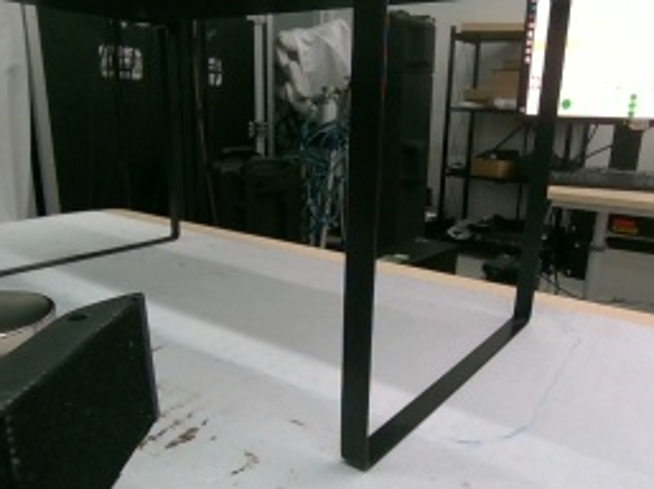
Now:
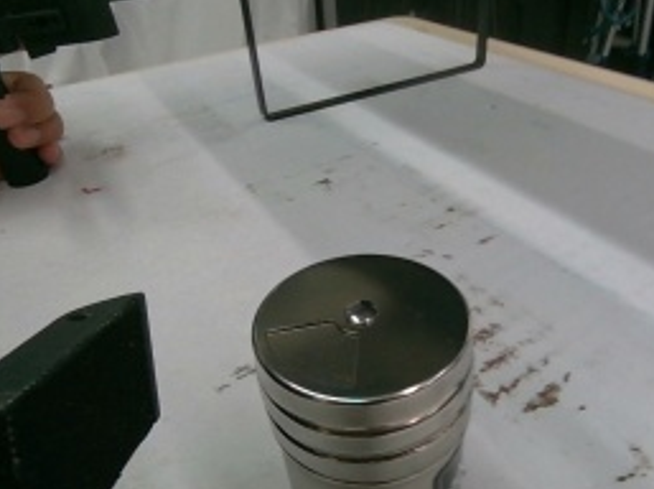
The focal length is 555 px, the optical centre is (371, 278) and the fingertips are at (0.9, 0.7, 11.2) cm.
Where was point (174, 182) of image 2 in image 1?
out of view
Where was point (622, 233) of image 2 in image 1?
[267, 333]
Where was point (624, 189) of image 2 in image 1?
[275, 308]
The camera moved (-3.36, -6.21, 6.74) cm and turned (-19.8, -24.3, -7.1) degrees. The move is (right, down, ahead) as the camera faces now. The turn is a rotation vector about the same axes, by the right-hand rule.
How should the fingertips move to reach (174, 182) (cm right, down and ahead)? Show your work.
In image 1: out of view, so can't triangulate
Depth by eye ~ 32.4 cm
Right of the camera = (x - centre x) * depth / focal length = (174 - 371) * 32.4 / 555 = -11.5 cm
Down from the camera = (y - centre y) * depth / focal length = (182 - 278) * 32.4 / 555 = -5.6 cm
From the fingertips = (right, down, depth) - fingertips = (-11.5, -5.6, 32.4) - (0.9, 0.7, 11.2) = (-12.4, -6.3, 21.2) cm
Would closing now pinch that exact spot? no
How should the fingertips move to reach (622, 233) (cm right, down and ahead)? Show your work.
In image 1: (267, 333)
Lens distortion: small
Corrected for the turn = (267, 333) rotated by (19.8, 24.3, 7.1) degrees = (515, 136)
Disparity in x = 515 - 622 = -107 px
Pixels from centre = 515 - 371 = 144 px
Depth = (focal length * move right - pixels from centre * move ahead) / disparity = (555 * (-3.36) - 144 * 6.74) / (-107) = (-1864.8 - 970.56) / (-107) = -2835.36 / (-107) = 26.5 cm
Right of the camera = (x - centre x) * depth / focal length = (622 - 371) * 26.5 / 555 = 12.0 cm
Down from the camera = (y - centre y) * depth / focal length = (233 - 278) * 26.5 / 555 = -2.1 cm
From the fingertips = (right, down, depth) - fingertips = (12.0, -2.1, 26.5) - (0.9, 0.7, 11.2) = (11.1, -2.8, 15.3) cm
Would closing now pinch that exact spot? no
